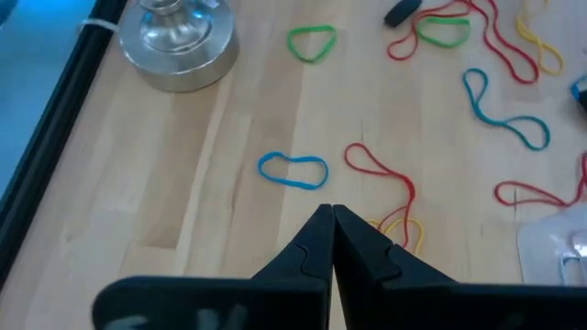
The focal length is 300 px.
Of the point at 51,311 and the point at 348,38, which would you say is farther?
the point at 348,38

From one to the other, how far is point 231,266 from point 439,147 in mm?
249

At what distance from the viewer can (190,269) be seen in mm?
274

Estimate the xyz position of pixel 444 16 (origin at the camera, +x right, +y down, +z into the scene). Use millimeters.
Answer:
(194, -198, 385)

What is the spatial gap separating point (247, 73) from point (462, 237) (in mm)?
291

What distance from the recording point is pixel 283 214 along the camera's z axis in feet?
0.96

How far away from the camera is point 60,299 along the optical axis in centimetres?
26.1

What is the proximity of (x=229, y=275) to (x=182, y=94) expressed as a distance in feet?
0.67

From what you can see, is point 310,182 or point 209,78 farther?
point 209,78

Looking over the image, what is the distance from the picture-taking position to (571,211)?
0.30 meters

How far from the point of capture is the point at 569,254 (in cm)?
28.6

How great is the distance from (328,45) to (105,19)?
0.27 meters

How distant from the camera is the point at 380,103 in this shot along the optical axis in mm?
339

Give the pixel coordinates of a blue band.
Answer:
[293, 171]

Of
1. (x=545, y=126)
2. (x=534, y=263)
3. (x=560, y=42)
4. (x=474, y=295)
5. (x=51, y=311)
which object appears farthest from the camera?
(x=560, y=42)

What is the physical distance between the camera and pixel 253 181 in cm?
30.4

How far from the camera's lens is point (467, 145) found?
1.062ft

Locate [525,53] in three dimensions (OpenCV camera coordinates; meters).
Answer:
(0.287, -0.144, 0.368)
